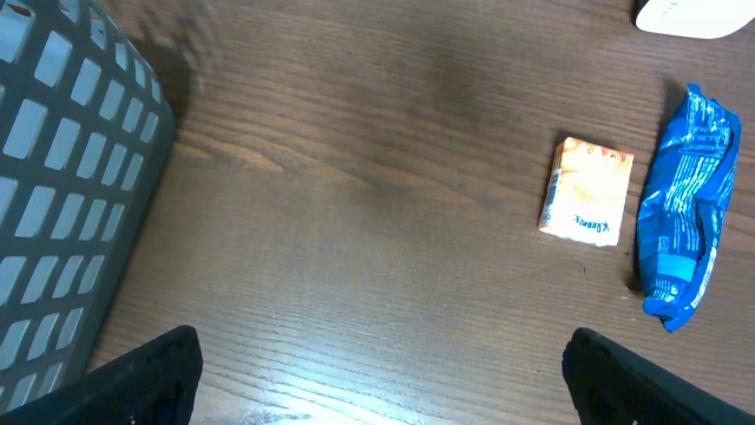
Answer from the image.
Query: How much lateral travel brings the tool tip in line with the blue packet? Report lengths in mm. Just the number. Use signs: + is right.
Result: 246
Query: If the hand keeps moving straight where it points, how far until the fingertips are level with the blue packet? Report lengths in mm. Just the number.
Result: 211
